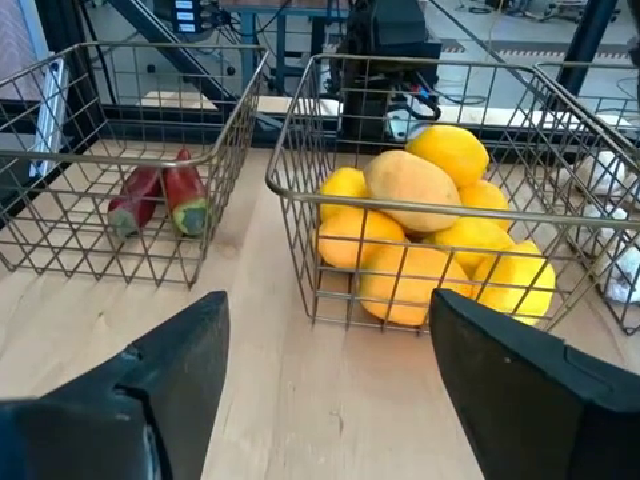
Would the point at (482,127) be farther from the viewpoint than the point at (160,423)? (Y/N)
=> Y
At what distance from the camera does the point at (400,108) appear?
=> 526 mm from the camera.
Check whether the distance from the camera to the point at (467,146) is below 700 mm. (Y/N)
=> Y
